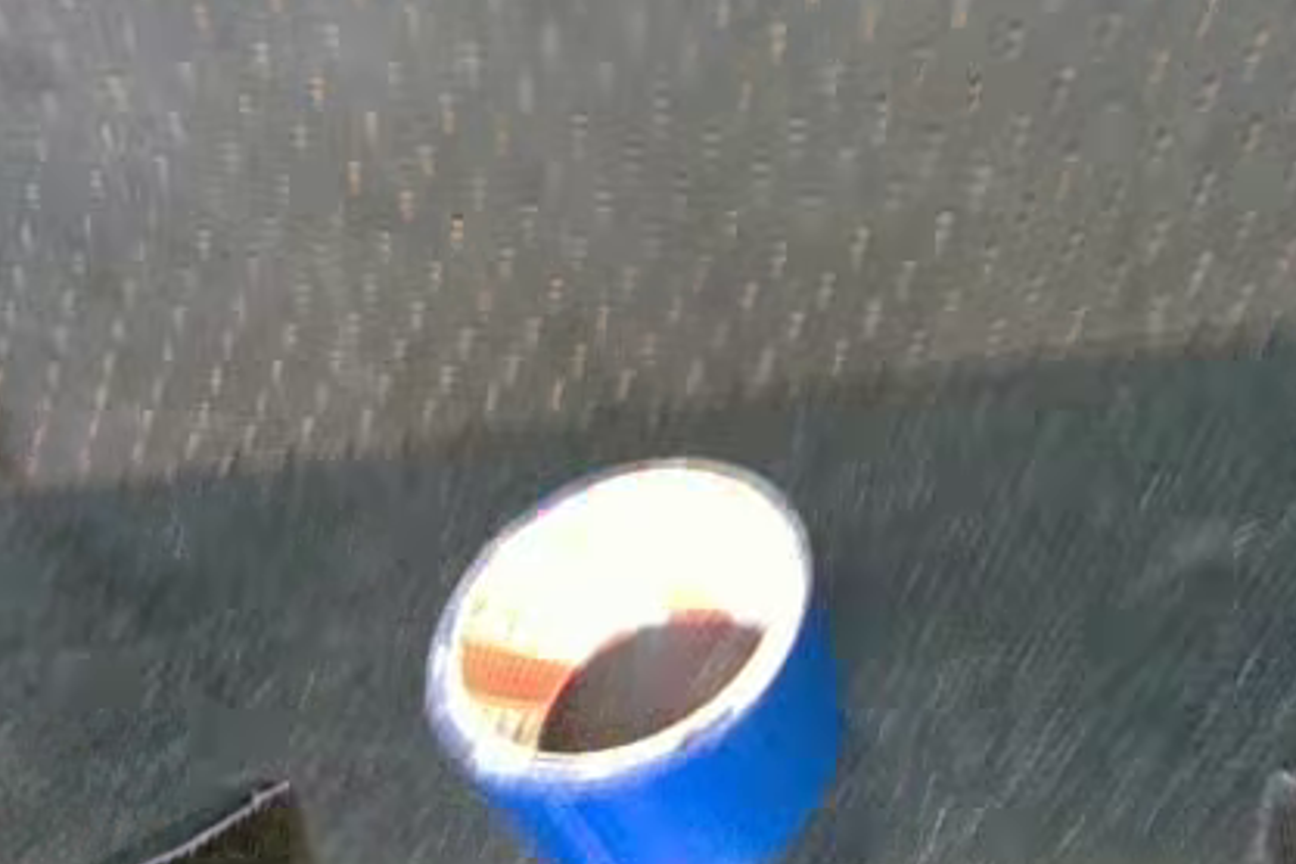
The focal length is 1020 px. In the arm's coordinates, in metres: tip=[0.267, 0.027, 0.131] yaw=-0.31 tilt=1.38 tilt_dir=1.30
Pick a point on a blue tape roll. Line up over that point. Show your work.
Blue tape roll: at (657, 831)
Where the gripper would land: below the image
Offset right in the image ≈ -0.043 m
Offset up in the image ≈ 0.050 m
Image right, in the arm's axes = (cos(yaw), sin(yaw)) = (cos(-0.31), sin(-0.31)) = (0.952, -0.305)
Image up, in the arm's axes = (-sin(yaw), cos(yaw)) = (0.305, 0.952)
Move = offset right × image right + offset up × image up = -0.043 × (0.952, -0.305) + 0.050 × (0.305, 0.952) = (-0.026, 0.061) m
Target = tip + move = (0.267, 0.027) + (-0.026, 0.061) = (0.241, 0.088) m
Length of the move = √((-0.026)² + 0.061²) = 0.066 m
Already lined up (within 0.02 m)? 0.066 ≥ 0.02, so no
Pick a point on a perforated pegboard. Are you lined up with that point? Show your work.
Perforated pegboard: at (327, 181)
Where the gripper would land: below the image
Offset right in the image ≈ -0.160 m
Offset up in the image ≈ 0.256 m
Image right, in the arm's axes = (cos(yaw), sin(yaw)) = (cos(-0.31), sin(-0.31)) = (0.952, -0.305)
Image up, in the arm's axes = (-sin(yaw), cos(yaw)) = (0.305, 0.952)
Move = offset right × image right + offset up × image up = -0.160 × (0.952, -0.305) + 0.256 × (0.305, 0.952) = (-0.074, 0.293) m
Target = tip + move = (0.267, 0.027) + (-0.074, 0.293) = (0.193, 0.320) m
Length of the move = √((-0.074)² + 0.293²) = 0.302 m
Lined up (within 0.02 m)? 0.302 ≥ 0.02, so no
